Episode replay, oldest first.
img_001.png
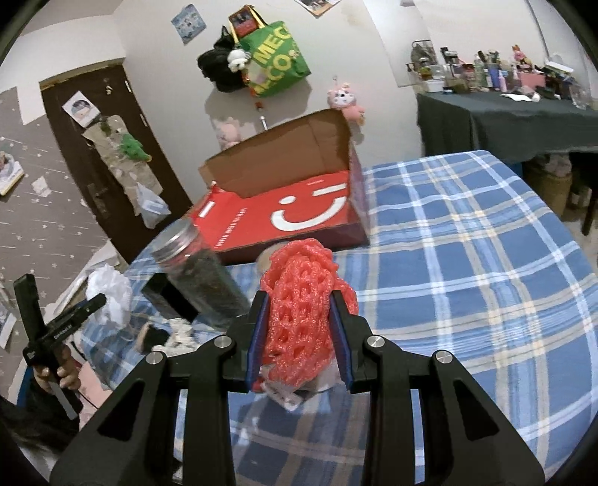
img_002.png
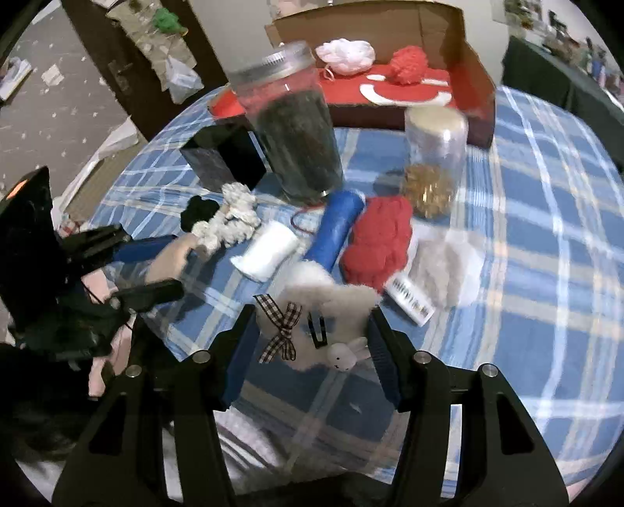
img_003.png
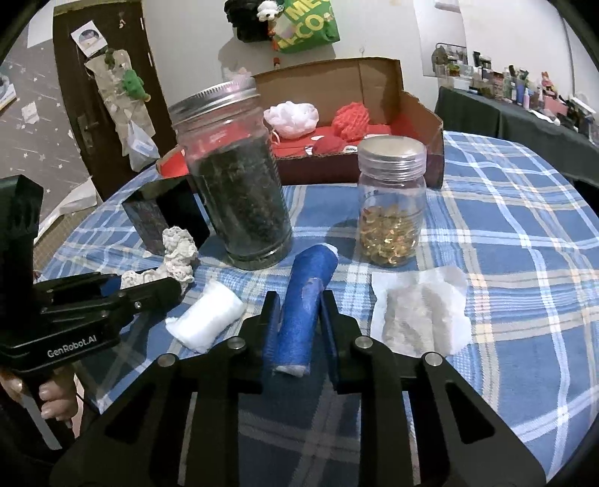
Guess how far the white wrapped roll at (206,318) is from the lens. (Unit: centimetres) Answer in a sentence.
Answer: From where the picture was taken, the white wrapped roll at (206,318) is about 12.1 centimetres away.
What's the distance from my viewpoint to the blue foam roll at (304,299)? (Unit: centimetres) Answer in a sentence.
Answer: Seen from the camera, the blue foam roll at (304,299) lies at a depth of 11.3 centimetres.
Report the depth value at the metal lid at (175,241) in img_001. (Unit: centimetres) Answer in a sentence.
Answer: The depth of the metal lid at (175,241) in img_001 is 18.4 centimetres.
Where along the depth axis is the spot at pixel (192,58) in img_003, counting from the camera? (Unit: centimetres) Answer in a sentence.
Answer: Looking through the camera, the spot at pixel (192,58) in img_003 is about 107.6 centimetres away.
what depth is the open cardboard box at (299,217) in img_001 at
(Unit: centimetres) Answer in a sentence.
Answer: The open cardboard box at (299,217) in img_001 has a depth from the camera of 38.6 centimetres.
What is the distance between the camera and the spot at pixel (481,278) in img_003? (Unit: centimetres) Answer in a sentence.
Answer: Seen from the camera, the spot at pixel (481,278) in img_003 lies at a depth of 11.6 centimetres.
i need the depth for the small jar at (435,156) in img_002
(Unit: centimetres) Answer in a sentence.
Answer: In camera coordinates, the small jar at (435,156) in img_002 has a depth of 11.8 centimetres.
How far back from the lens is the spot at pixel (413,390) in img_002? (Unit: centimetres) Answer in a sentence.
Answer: Measured from the camera, the spot at pixel (413,390) in img_002 is 6.3 centimetres away.
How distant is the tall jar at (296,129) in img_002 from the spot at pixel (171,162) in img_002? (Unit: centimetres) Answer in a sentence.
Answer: The 3D distance between the spot at pixel (171,162) in img_002 and the tall jar at (296,129) in img_002 comes to 31.6 centimetres.
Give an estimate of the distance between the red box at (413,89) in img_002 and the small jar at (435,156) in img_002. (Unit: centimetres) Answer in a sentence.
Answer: The red box at (413,89) in img_002 and the small jar at (435,156) in img_002 sit about 23.5 centimetres from each other.
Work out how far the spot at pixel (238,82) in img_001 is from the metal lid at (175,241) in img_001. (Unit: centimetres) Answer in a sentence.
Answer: A string stretched from the spot at pixel (238,82) in img_001 to the metal lid at (175,241) in img_001 would measure 123.7 centimetres.
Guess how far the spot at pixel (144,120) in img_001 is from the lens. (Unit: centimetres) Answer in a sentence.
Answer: The spot at pixel (144,120) in img_001 lies at roughly 138.0 centimetres from the camera.
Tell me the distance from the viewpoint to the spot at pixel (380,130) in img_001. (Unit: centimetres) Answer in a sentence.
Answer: The spot at pixel (380,130) in img_001 has a depth from the camera of 117.9 centimetres.
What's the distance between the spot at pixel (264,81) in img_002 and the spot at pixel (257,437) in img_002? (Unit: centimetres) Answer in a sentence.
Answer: The Euclidean distance from the spot at pixel (264,81) in img_002 to the spot at pixel (257,437) in img_002 measures 21.1 centimetres.
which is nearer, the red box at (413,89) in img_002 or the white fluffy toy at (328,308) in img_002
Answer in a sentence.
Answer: Of the white fluffy toy at (328,308) in img_002 and the red box at (413,89) in img_002, the one nearer the lens is the white fluffy toy.
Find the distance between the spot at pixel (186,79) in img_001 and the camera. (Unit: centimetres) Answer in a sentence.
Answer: Judging by eye, the spot at pixel (186,79) in img_001 is 117.1 centimetres from the camera.
